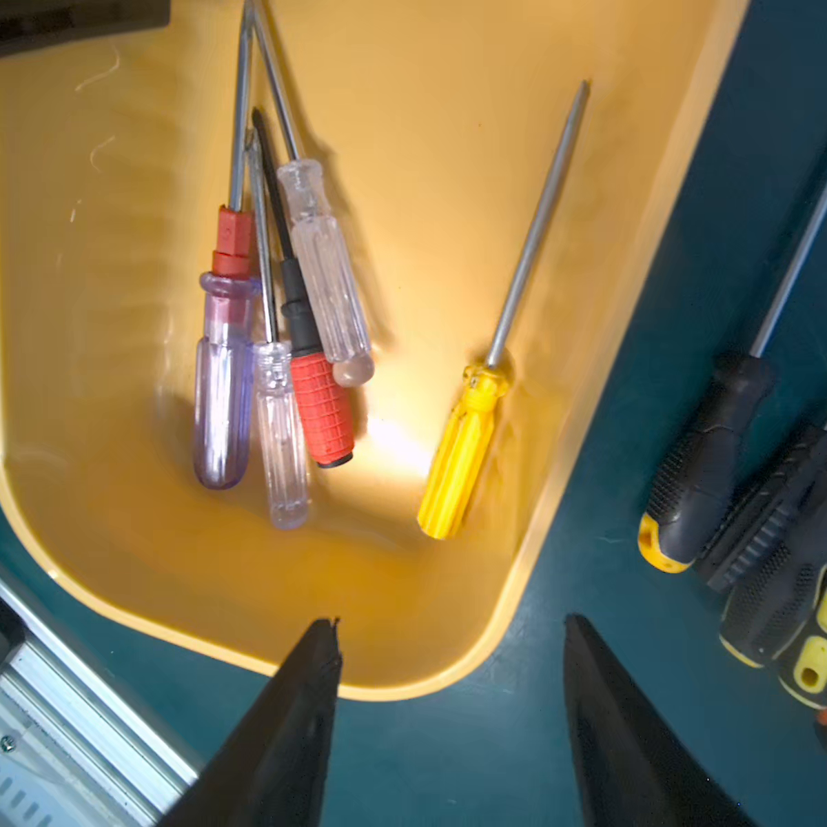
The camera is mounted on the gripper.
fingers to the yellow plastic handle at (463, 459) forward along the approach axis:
0.09 metres
